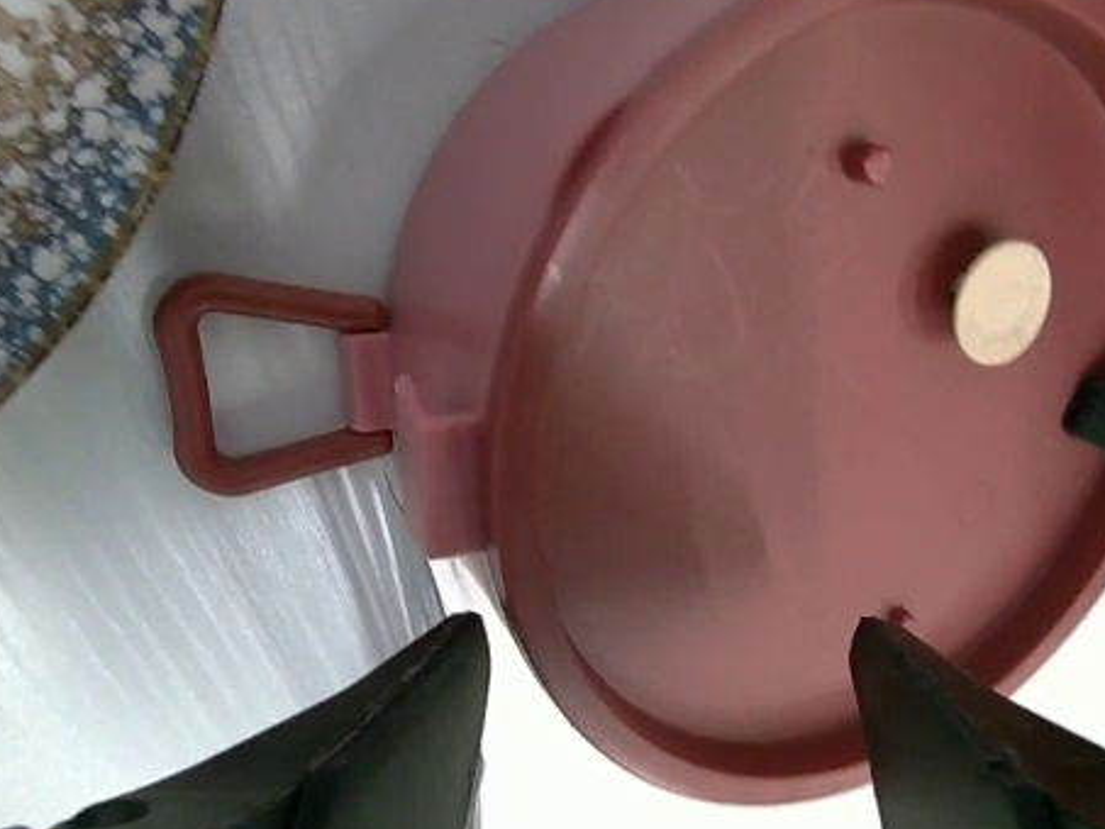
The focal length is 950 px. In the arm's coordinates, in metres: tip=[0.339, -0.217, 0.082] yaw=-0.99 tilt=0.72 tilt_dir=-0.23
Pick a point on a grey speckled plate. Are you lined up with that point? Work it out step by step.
Grey speckled plate: at (28, 123)
Going straight down, the gripper lands at: (654, 623)
Error right in the image ≈ -0.070 m
Error up in the image ≈ 0.075 m
Image right, in the arm's axes = (cos(yaw), sin(yaw)) = (cos(-0.99), sin(-0.99)) = (0.549, -0.836)
Image up, in the arm's axes = (-sin(yaw), cos(yaw)) = (0.836, 0.549)
Move = error right * image right + error up * image up = -0.070 * (0.549, -0.836) + 0.075 * (0.836, 0.549) = (0.024, 0.100) m
Target = tip + move = (0.339, -0.217) + (0.024, 0.100) = (0.363, -0.117) m
Length of the move = sqrt(0.024^2 + 0.100^2) = 0.103 m
Lined up (within 0.02 m)? 0.103 >= 0.02, so no
